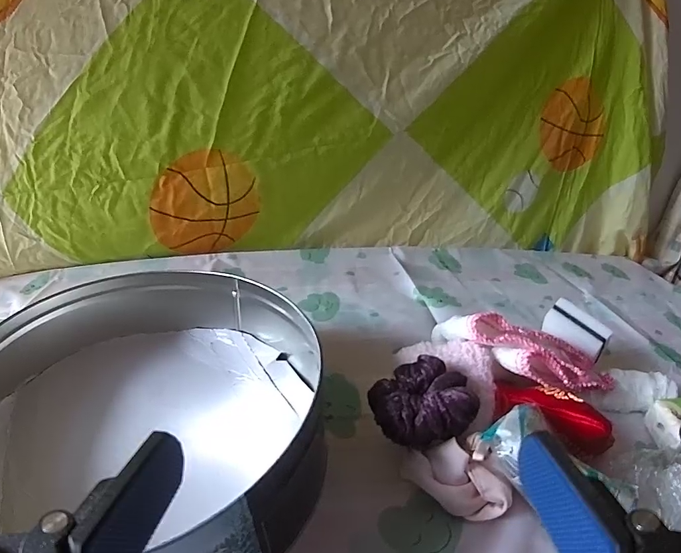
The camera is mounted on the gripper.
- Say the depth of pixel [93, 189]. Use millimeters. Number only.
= 448
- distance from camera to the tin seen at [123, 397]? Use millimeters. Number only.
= 260
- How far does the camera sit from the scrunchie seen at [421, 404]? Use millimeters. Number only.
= 204
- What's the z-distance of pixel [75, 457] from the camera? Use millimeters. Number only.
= 202
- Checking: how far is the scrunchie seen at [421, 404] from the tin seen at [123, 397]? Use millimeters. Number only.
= 213
